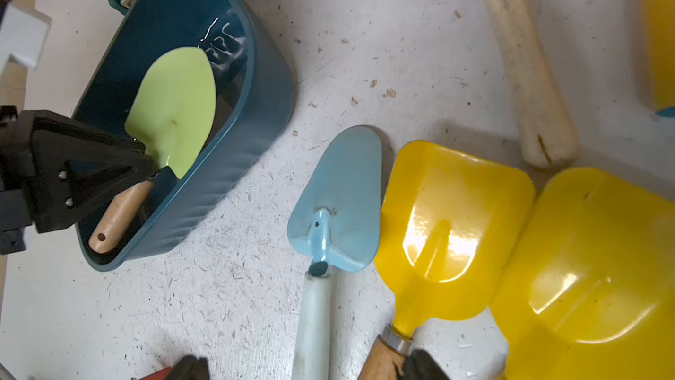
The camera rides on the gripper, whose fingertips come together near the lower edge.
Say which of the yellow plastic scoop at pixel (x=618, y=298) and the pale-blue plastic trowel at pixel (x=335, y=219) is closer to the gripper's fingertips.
The pale-blue plastic trowel, it's closer.

